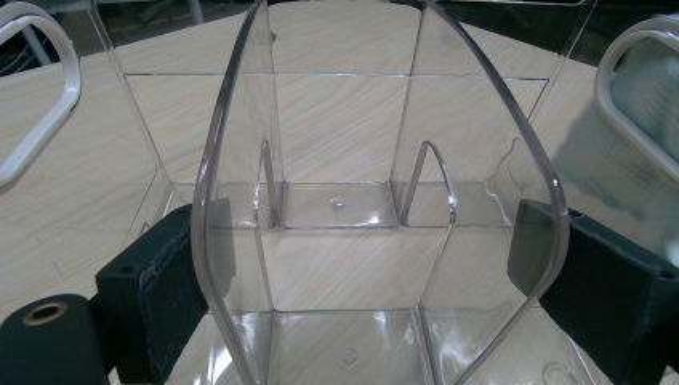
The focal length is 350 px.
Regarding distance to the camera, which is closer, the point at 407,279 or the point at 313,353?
the point at 313,353

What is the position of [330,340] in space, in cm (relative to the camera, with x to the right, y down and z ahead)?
(-0.4, 7.5, 17.5)

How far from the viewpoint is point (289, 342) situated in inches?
6.84

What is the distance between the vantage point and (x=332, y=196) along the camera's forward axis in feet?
0.805

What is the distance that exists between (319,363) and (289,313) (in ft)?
0.099

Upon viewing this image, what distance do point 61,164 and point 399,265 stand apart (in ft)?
0.856

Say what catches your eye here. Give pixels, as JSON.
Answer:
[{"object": "curved wall", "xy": [345, 145]}]

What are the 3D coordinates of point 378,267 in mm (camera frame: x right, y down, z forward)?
(24, 45, 206)

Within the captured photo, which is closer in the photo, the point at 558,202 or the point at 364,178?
the point at 558,202

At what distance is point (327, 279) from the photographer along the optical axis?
199mm

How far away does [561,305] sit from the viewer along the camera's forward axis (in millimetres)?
75

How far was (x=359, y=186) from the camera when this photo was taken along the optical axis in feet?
0.827

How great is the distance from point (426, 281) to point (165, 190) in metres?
0.187

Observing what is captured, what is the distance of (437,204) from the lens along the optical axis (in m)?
0.232

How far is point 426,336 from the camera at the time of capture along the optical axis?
178 millimetres

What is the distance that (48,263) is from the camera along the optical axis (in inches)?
7.94

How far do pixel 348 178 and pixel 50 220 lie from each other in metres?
0.200

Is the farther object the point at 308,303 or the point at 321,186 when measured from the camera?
the point at 321,186
